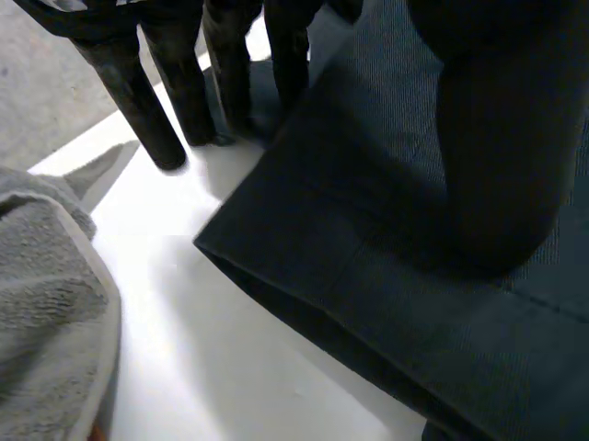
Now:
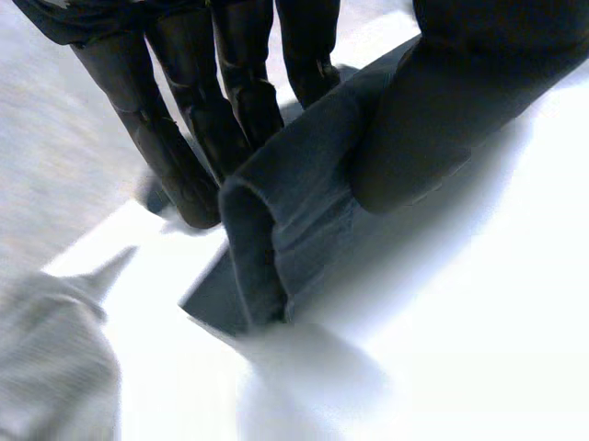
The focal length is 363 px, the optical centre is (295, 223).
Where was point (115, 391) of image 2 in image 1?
[110, 323]
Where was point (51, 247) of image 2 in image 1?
[27, 149]
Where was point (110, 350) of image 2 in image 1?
[103, 269]
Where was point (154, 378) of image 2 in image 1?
[164, 309]
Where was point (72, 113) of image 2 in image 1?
out of view
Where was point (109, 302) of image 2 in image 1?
[100, 211]
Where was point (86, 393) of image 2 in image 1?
[70, 323]
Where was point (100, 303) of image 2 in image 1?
[88, 212]
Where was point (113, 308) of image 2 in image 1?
[105, 218]
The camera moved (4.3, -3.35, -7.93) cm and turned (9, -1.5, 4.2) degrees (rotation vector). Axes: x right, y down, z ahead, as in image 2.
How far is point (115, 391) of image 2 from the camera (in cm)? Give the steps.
Match in image 1: (110, 323)
Lens distortion: small
Corrected for the turn = (110, 323) rotated by (-9, 1.5, -4.2) degrees = (121, 400)
Parallax in y = 400 − 391 = 9 px, too small to triangulate
Estimated depth ≈ 25.4 cm
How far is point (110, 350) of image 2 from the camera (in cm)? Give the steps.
Match in image 1: (103, 269)
Lens distortion: small
Corrected for the turn = (103, 269) rotated by (-9, 1.5, -4.2) degrees = (114, 342)
Parallax in y = 342 − 350 = -8 px, too small to triangulate
Estimated depth ≈ 28.7 cm
